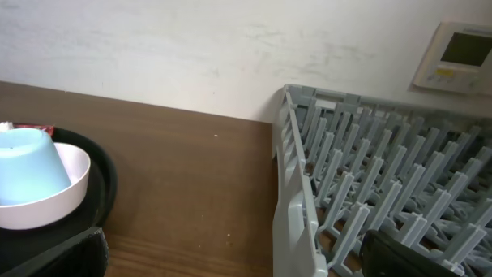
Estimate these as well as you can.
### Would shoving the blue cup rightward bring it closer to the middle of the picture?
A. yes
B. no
A.

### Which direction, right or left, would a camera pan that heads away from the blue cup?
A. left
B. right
B.

